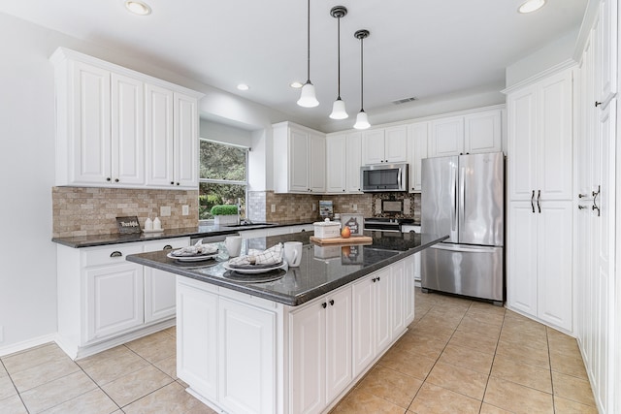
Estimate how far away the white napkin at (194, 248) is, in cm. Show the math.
Endpoints: (170, 253), (218, 248)
True span ~ 27.1 cm
Span in the image = sqrt((218 - 170)**2 + (253 - 248)**2) = 48 px
Focal length ~ 300 px
Depth = focal length * true span / span in the image = 300 * 27.1 / 48 = 169.4 cm
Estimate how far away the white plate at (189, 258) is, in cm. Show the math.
Endpoints: (166, 255), (217, 257)
True span ~ 27.3 cm
Span in the image = sqrt((217 - 166)**2 + (257 - 255)**2) = 51 px
Depth = focal length * true span / span in the image = 300 * 27.3 / 51 = 160.6 cm
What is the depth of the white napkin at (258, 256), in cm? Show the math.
Endpoints: (228, 264), (282, 251)
True span ~ 26.8 cm
Span in the image = sqrt((282 - 228)**2 + (264 - 251)**2) = 56 px
Depth = focal length * true span / span in the image = 300 * 26.8 / 56 = 143.6 cm
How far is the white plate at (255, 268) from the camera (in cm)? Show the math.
Endpoints: (225, 268), (286, 267)
True span ~ 27.5 cm
Span in the image = sqrt((286 - 225)**2 + (268 - 267)**2) = 61 px
Depth = focal length * true span / span in the image = 300 * 27.5 / 61 = 135.2 cm
